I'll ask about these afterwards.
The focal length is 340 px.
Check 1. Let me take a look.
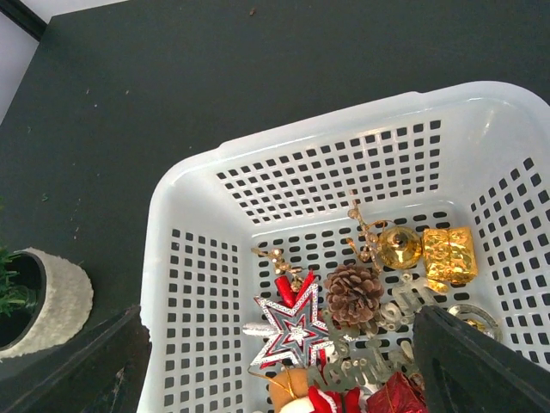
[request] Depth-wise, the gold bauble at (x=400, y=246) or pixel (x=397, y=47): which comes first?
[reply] the gold bauble at (x=400, y=246)
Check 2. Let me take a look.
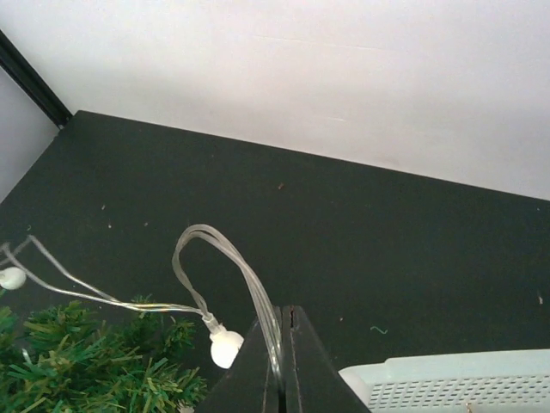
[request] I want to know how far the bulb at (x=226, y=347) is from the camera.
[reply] 31.8 cm
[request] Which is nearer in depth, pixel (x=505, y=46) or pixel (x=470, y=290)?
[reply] pixel (x=505, y=46)
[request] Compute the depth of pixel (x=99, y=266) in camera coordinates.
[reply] 47.7 cm
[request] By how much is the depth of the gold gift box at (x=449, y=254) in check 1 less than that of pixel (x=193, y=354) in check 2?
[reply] 16.7 cm
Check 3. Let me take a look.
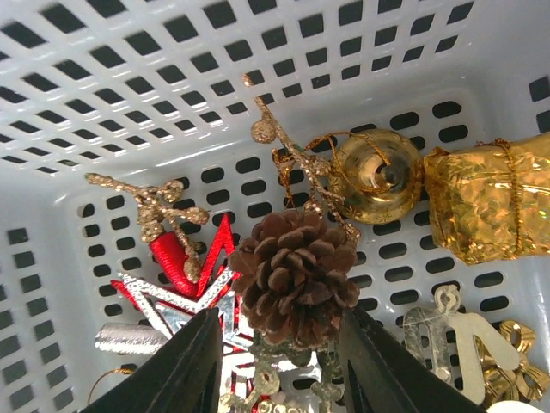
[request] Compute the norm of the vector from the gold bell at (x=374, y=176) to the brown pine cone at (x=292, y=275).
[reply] 4.0 cm
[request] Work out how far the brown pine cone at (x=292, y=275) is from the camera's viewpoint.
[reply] 10.1 cm
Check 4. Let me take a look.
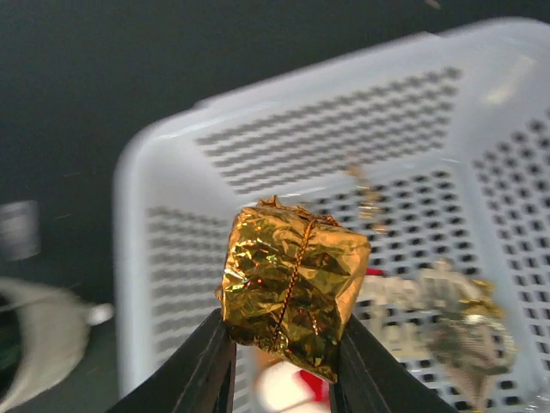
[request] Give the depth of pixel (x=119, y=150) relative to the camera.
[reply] 36.0 cm
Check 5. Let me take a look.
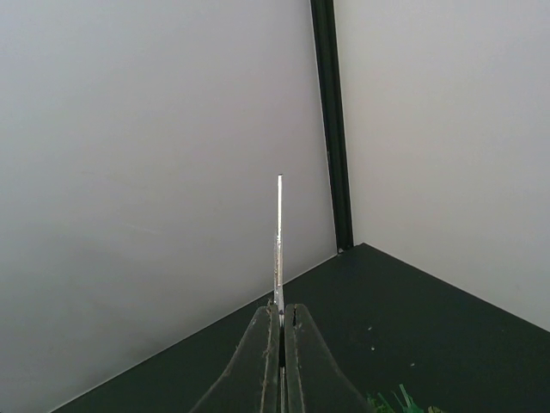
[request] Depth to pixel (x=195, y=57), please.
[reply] 52.2 cm
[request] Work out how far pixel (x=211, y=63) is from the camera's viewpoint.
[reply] 53.8 cm
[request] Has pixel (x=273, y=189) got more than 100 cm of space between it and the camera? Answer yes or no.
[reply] no
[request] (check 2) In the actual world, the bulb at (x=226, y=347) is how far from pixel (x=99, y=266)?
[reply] 26.3 cm
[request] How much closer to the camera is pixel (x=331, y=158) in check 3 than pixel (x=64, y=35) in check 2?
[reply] 36.1 cm
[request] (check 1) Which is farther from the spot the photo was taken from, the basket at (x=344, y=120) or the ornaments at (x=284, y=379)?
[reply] the ornaments
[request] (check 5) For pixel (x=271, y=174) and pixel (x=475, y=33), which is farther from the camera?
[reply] pixel (x=271, y=174)
